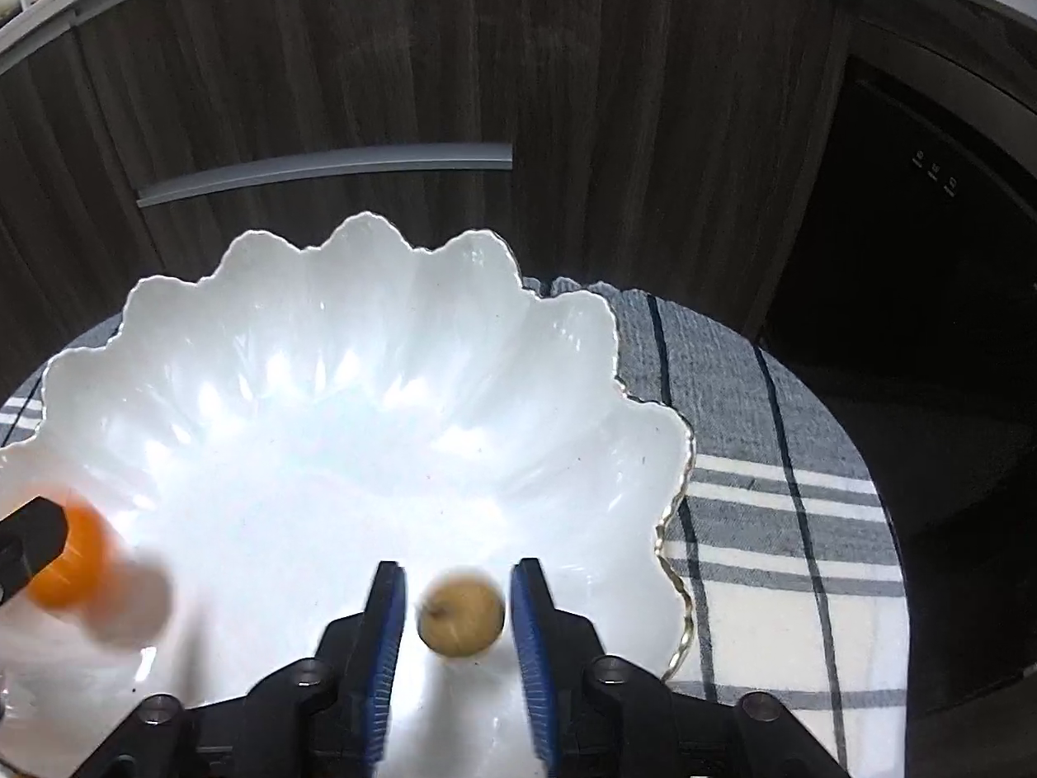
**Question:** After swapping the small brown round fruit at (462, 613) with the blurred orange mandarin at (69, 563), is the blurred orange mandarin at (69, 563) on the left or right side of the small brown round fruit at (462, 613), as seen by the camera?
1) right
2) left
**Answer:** 1

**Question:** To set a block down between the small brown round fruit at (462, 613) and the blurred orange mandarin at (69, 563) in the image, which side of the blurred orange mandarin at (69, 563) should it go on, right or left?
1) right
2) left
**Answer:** 1

